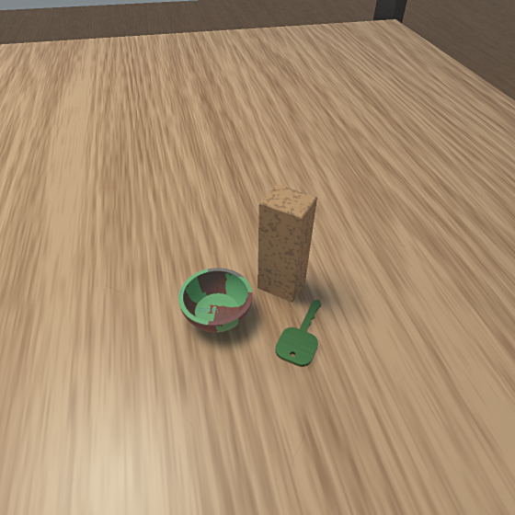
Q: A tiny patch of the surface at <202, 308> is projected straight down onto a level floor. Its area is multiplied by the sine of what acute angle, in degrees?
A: 90
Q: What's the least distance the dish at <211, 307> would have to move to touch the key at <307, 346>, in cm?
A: 3
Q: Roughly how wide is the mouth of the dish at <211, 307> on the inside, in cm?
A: 4
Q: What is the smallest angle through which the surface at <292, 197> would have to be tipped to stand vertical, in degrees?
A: 90
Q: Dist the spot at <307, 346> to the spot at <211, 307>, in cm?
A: 7
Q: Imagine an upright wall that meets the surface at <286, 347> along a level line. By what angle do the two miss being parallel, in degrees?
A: 89
